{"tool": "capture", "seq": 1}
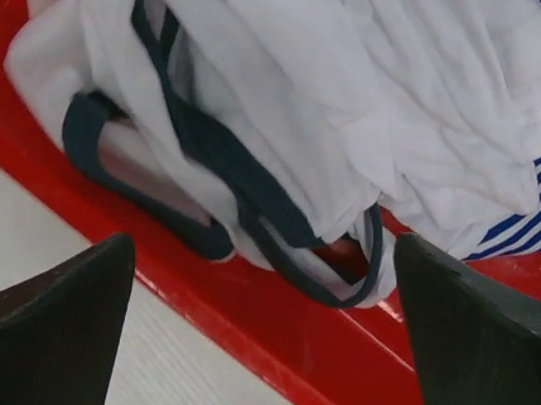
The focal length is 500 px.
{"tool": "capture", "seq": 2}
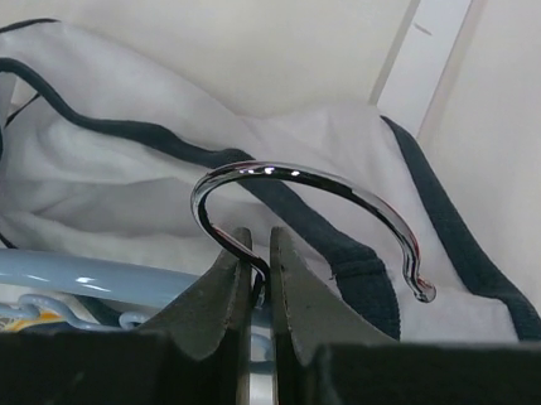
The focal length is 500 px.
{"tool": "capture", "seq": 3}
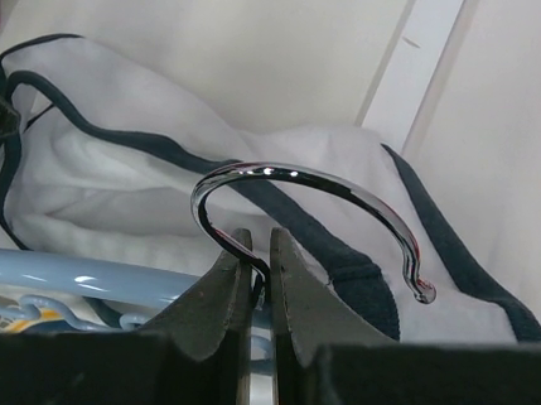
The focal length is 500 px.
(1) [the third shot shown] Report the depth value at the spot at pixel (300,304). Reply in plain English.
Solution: The camera is separated from the spot at pixel (300,304) by 0.091 metres.
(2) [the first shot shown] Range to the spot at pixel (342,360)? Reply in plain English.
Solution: The distance between the camera and the spot at pixel (342,360) comes out to 0.244 metres.
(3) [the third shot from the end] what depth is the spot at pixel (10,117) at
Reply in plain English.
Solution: The spot at pixel (10,117) appears at a camera distance of 0.210 metres.
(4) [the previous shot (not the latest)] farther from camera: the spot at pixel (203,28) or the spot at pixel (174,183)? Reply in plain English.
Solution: Seen from the camera, of the spot at pixel (203,28) and the spot at pixel (174,183) the further one is the spot at pixel (203,28).
